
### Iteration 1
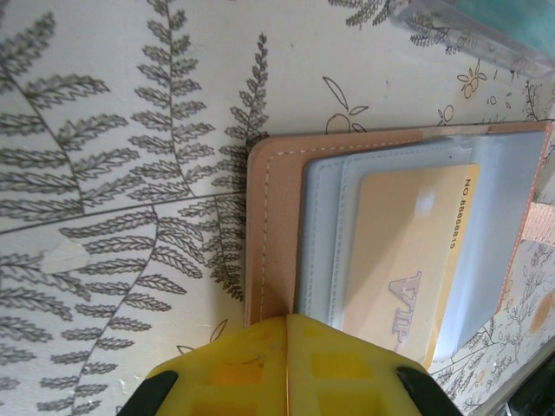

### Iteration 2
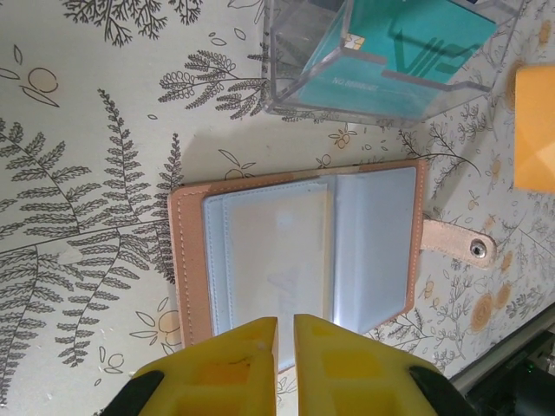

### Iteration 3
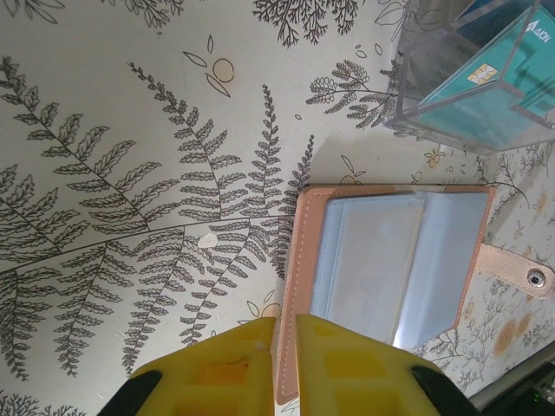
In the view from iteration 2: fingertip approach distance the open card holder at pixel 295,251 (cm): 7
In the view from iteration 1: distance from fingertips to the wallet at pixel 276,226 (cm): 3
